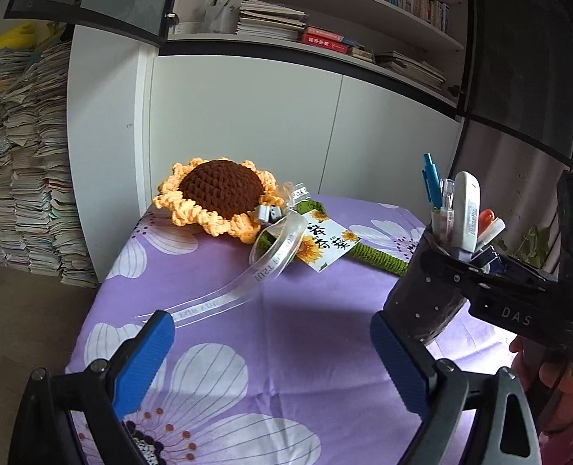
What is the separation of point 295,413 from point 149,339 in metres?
0.135

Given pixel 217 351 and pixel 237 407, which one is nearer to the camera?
pixel 237 407

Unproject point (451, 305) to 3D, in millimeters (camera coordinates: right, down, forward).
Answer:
(141, 60, 172)

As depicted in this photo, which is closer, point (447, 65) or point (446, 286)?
point (446, 286)

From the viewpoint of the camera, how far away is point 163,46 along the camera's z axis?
1.536ft

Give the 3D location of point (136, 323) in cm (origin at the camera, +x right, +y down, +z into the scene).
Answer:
(-14.2, 8.5, 19.3)

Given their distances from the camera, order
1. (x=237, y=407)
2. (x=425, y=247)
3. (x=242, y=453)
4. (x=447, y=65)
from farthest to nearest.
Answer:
(x=447, y=65) > (x=425, y=247) > (x=237, y=407) > (x=242, y=453)

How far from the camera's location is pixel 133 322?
19.3 cm

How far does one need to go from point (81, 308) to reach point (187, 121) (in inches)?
32.01

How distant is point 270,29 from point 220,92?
0.823ft

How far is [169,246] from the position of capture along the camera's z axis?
30.6cm

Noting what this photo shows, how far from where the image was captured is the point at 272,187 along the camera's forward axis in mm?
395

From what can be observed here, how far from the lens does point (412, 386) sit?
0.066m

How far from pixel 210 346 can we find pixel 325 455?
0.438 ft

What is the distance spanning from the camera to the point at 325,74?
58.5cm

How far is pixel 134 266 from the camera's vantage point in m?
0.259

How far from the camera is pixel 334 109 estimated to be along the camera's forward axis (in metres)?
0.644

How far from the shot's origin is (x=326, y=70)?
59.3cm

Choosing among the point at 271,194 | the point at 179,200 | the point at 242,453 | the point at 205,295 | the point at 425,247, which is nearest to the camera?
the point at 242,453

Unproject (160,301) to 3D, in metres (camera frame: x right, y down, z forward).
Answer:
(-0.128, 0.070, 0.225)

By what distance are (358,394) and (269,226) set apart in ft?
0.696

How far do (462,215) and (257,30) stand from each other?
0.700 m

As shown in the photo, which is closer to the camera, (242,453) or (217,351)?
(242,453)
